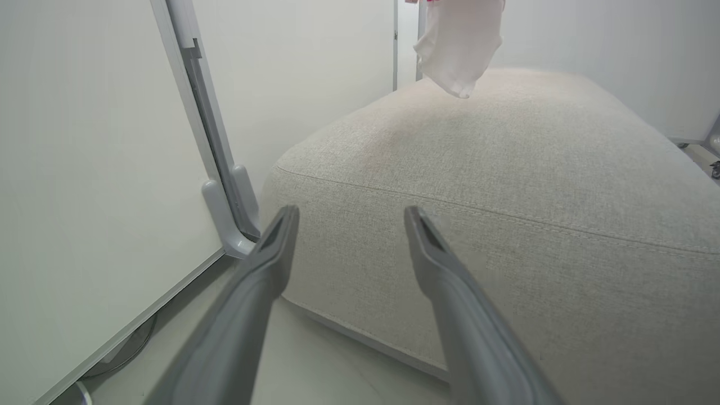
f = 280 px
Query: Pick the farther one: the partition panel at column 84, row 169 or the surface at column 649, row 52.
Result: The surface at column 649, row 52
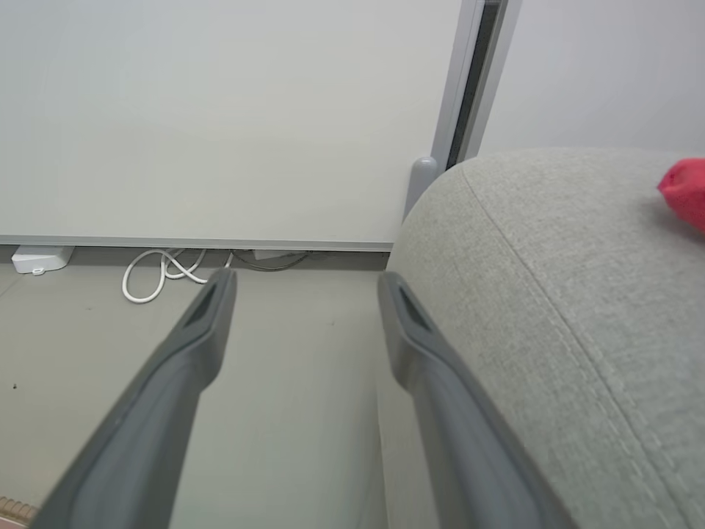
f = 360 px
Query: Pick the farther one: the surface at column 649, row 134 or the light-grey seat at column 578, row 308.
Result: The surface at column 649, row 134
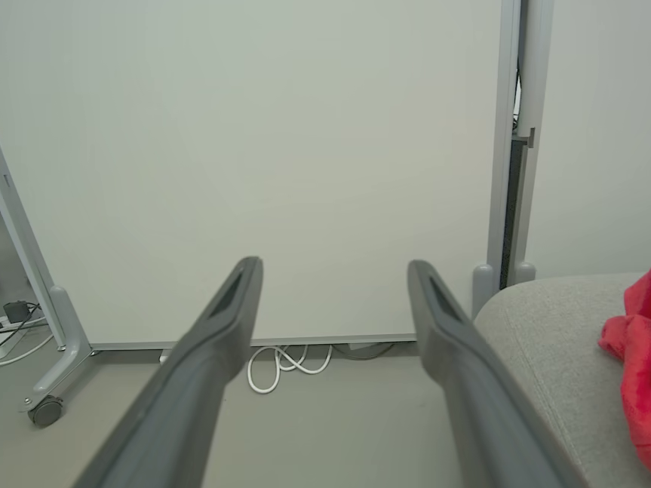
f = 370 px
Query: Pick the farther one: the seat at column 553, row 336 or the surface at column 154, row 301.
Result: The surface at column 154, row 301
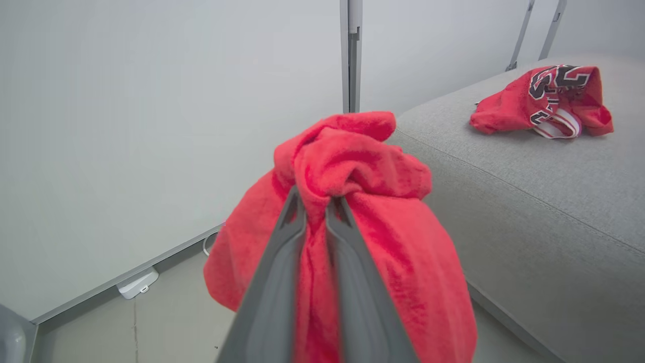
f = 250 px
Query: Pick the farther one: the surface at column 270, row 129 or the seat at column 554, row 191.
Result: The surface at column 270, row 129
